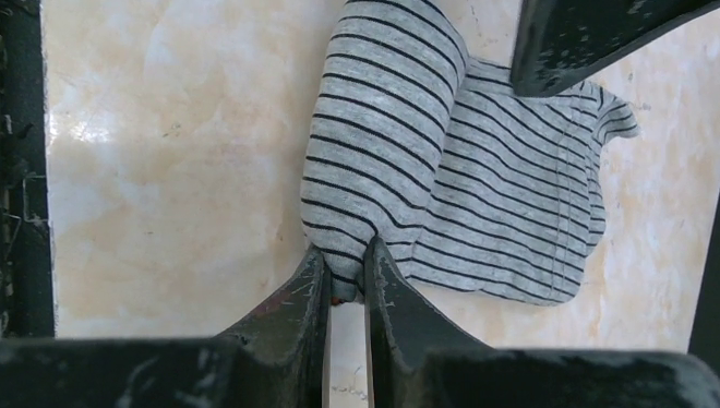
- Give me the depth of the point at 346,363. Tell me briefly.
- The point at 346,363 has a depth from the camera of 6.8 inches.
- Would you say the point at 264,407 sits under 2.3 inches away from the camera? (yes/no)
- yes
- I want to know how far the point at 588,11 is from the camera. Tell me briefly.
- From where the picture was taken, the point at 588,11 is about 4.3 inches away.
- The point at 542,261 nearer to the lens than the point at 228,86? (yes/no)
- no
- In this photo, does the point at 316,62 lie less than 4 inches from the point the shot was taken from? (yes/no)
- no
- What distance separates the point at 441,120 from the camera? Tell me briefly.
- The point at 441,120 is at a depth of 6.2 inches.
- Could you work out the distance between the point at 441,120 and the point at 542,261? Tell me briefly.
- Between the point at 441,120 and the point at 542,261, the distance is 3.8 inches.
